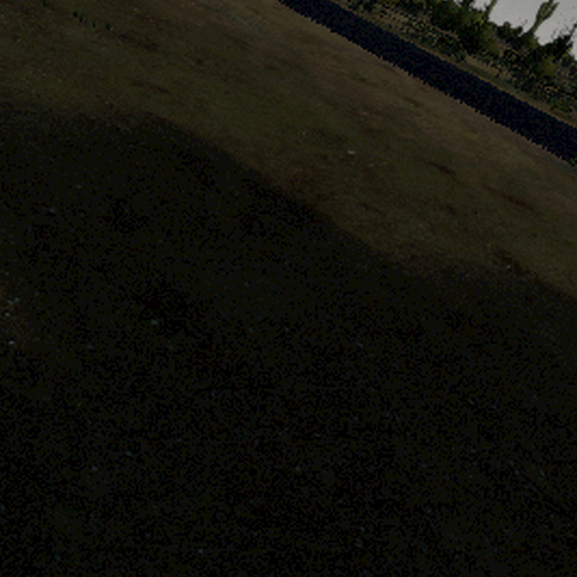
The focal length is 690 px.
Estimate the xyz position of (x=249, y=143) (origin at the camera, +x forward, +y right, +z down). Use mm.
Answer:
(11782, -737, -2398)

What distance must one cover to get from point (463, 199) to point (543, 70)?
1343 inches

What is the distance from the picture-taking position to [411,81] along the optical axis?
78.1 feet

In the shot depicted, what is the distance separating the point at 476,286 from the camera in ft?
33.5

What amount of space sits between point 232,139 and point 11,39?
4.26 meters

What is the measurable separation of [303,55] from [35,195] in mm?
15120

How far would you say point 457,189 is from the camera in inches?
571

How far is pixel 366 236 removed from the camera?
10.2 m

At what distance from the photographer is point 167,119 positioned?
11271 mm

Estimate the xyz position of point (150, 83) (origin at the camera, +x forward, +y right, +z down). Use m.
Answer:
(12.64, -2.60, -3.73)

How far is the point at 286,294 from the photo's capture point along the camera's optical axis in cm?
760

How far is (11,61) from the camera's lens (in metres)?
10.7

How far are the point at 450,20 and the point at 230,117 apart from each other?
4378 cm

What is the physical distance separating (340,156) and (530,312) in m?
4.83

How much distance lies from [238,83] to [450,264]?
7.03 meters

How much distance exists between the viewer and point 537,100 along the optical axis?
33.1 meters

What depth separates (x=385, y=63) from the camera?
25.1 metres

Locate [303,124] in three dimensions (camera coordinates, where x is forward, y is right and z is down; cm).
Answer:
(1439, 19, -328)
